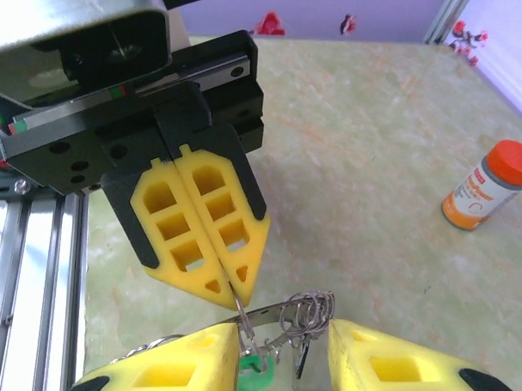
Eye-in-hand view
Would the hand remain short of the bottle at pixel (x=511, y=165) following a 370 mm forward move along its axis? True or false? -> false
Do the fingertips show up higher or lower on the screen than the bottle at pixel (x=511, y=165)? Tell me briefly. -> The fingertips are lower in the photo.
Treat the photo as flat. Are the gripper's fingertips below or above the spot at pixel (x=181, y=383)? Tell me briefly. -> The gripper's fingertips appear above the spot at pixel (x=181, y=383) in the photo.
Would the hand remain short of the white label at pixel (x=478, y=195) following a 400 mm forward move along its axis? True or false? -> false
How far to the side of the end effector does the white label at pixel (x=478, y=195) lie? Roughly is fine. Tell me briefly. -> Best guess: 225 mm to the right.
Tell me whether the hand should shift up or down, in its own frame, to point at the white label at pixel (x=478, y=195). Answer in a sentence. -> Go down.
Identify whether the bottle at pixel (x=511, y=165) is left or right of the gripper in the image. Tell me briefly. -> Going by the photo, right.
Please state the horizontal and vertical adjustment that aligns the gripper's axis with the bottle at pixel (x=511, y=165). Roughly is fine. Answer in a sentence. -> Move 236 mm to the right and 31 mm down.
